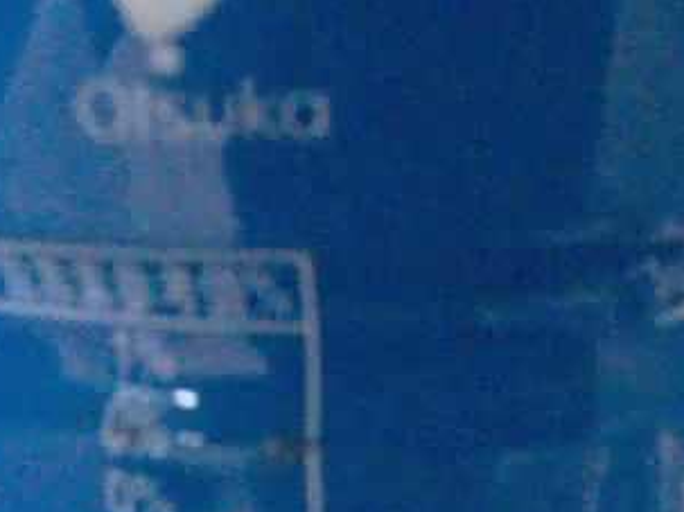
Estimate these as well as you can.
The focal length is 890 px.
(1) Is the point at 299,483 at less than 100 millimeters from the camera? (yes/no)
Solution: Yes
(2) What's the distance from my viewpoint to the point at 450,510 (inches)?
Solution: ~2.1 inches
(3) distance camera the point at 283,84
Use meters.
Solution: ~0.051 meters
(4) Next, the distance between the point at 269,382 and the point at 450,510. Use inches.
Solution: ~0.5 inches
